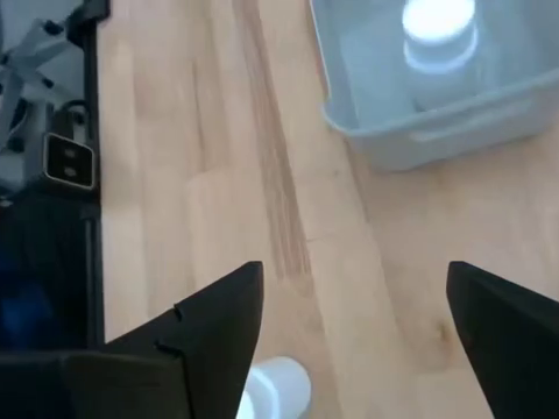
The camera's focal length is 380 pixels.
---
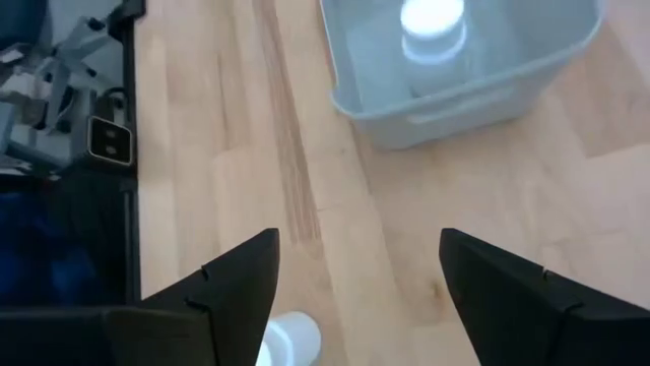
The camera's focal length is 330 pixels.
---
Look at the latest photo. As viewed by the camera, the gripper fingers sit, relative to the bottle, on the left.
